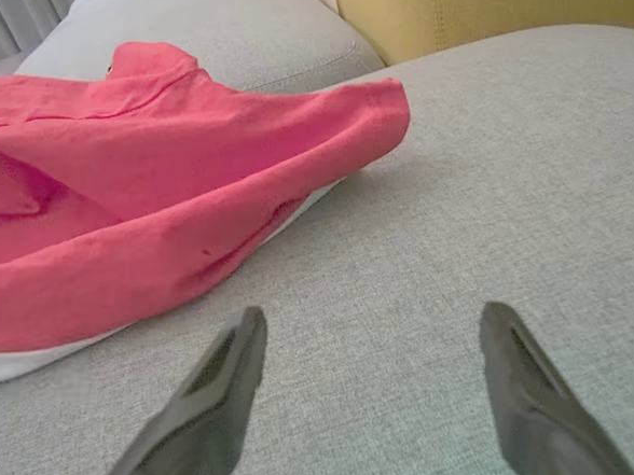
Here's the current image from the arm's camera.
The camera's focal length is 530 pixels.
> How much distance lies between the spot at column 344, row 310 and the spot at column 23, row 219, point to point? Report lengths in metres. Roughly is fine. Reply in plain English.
The spot at column 23, row 219 lies at a distance from the spot at column 344, row 310 of about 0.16 m.
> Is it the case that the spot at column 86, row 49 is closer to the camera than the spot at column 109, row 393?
no
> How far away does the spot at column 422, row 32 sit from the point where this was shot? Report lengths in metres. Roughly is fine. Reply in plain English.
The spot at column 422, row 32 has a depth from the camera of 0.58 m.
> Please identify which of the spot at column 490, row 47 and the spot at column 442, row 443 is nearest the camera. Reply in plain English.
In this photo, of the spot at column 490, row 47 and the spot at column 442, row 443, the one closer to the camera is the spot at column 442, row 443.
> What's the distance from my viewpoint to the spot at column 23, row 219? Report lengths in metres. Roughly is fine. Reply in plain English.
Seen from the camera, the spot at column 23, row 219 lies at a depth of 0.25 m.
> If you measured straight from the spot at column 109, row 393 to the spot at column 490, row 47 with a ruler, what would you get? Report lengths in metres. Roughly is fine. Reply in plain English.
As the crow flies, the spot at column 109, row 393 to the spot at column 490, row 47 is 0.38 m.
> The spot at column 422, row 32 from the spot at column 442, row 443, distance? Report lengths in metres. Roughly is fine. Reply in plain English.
A straight line from the spot at column 422, row 32 to the spot at column 442, row 443 would be 0.52 m long.
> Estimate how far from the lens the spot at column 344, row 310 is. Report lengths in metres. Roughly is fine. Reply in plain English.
In camera coordinates, the spot at column 344, row 310 has a depth of 0.20 m.
